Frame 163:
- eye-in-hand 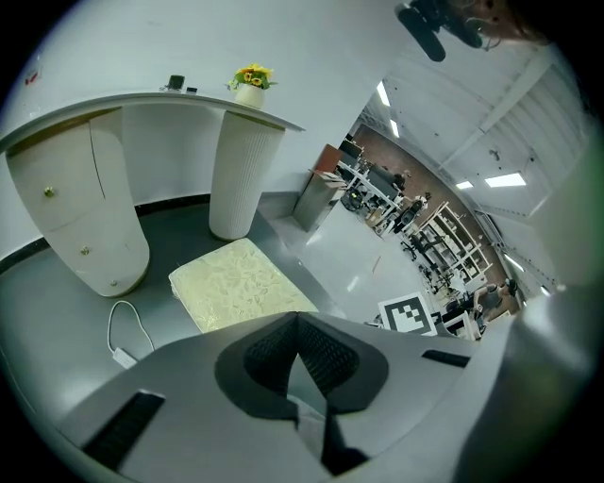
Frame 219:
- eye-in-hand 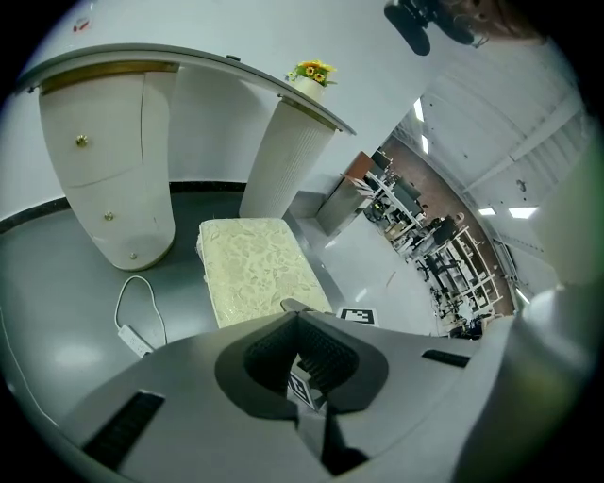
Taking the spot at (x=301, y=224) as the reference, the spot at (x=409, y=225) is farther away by 3 feet.
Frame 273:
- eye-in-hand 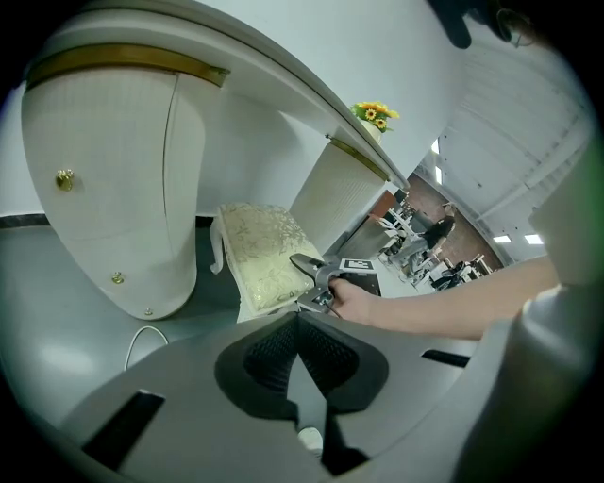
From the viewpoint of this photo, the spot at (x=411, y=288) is 8 feet away.
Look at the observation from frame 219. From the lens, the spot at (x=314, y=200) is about 6 feet away.
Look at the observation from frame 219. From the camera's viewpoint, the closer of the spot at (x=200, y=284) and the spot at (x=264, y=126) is the spot at (x=200, y=284).
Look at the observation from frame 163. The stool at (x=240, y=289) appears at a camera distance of 1 foot.
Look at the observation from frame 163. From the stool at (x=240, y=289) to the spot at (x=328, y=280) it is 4 feet.
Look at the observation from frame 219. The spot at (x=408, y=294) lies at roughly 7 feet from the camera.
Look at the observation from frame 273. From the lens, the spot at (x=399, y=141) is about 3 feet away.
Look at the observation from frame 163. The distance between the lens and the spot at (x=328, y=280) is 5 feet.
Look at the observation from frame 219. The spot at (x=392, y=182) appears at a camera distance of 10 feet.
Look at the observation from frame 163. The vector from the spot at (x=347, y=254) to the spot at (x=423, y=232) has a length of 12 feet.
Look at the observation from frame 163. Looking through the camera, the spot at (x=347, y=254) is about 7 feet away.
